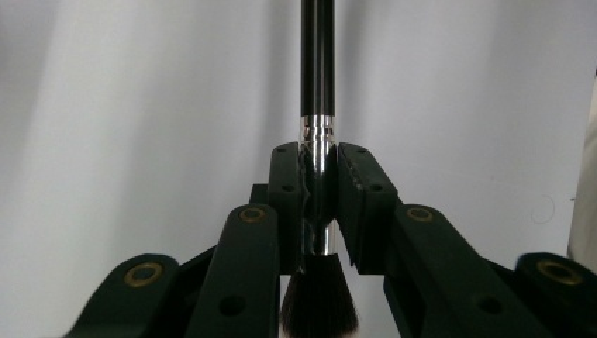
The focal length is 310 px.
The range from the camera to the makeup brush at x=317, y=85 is 9.0 centimeters.
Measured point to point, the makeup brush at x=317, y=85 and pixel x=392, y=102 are 7.6 centimeters apart.
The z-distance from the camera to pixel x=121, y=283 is 5.6 centimeters.
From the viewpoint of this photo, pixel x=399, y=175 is 15.2 centimeters away.
